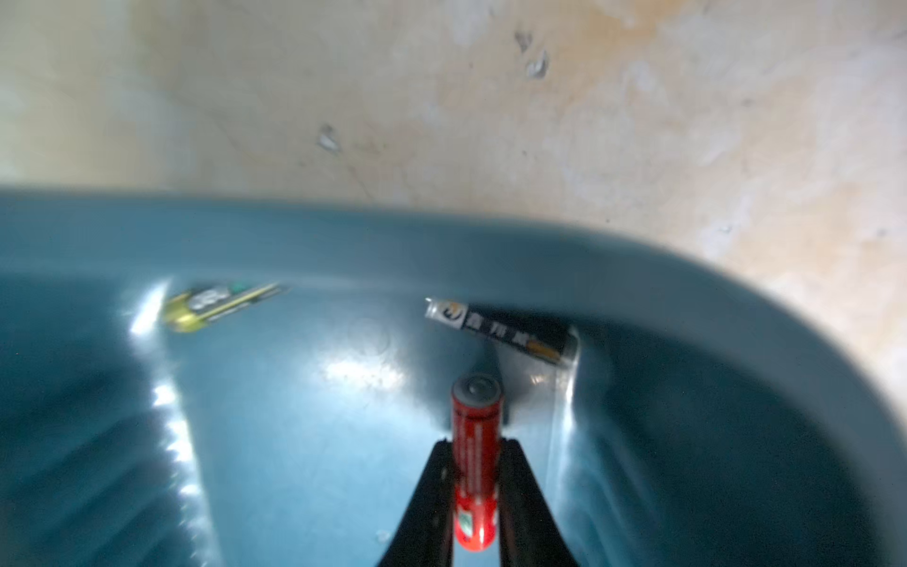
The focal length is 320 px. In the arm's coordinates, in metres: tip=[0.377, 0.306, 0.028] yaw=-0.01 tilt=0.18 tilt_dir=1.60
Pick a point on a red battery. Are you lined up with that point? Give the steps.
Red battery: at (477, 412)
Spot straight below the gripper: (477, 463)
Error right in the picture ≈ -0.001 m
Error up in the picture ≈ 0.025 m
Picture right, in the arm's axes = (cos(yaw), sin(yaw)) = (cos(-0.01), sin(-0.01)) = (1.000, -0.010)
Picture up, in the arm's axes = (-sin(yaw), cos(yaw)) = (0.010, 1.000)
Move = error right × picture right + error up × picture up = -0.001 × (1.000, -0.010) + 0.025 × (0.010, 1.000) = (-0.001, 0.025) m
Goal = tip + move = (0.377, 0.306) + (-0.001, 0.025) = (0.376, 0.331) m
Length of the move = √((-0.001)² + 0.025²) = 0.025 m
Lined up (within 0.02 m)? 0.025 ≥ 0.02, so no
